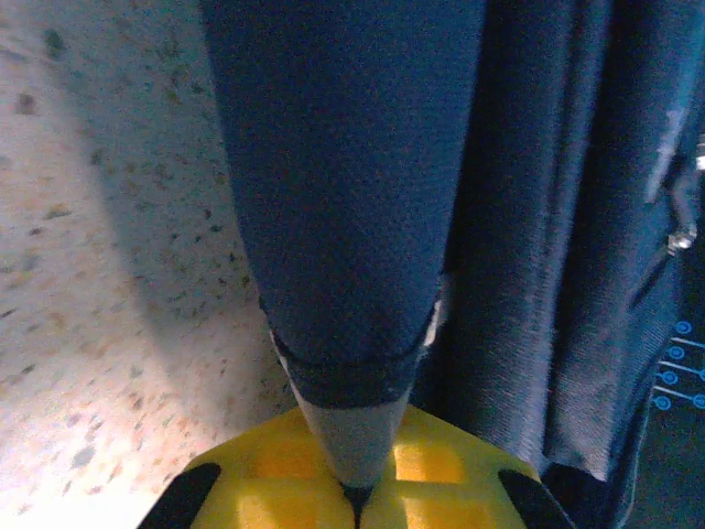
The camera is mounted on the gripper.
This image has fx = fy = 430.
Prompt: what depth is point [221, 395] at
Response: 4.7 in

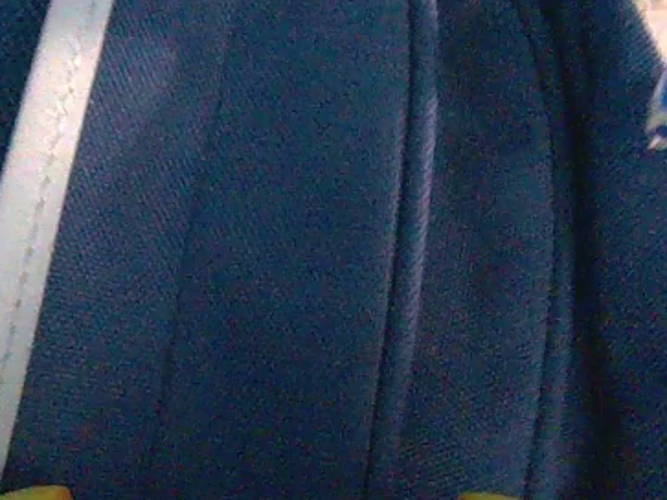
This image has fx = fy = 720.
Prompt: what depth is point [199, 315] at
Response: 4.0 in

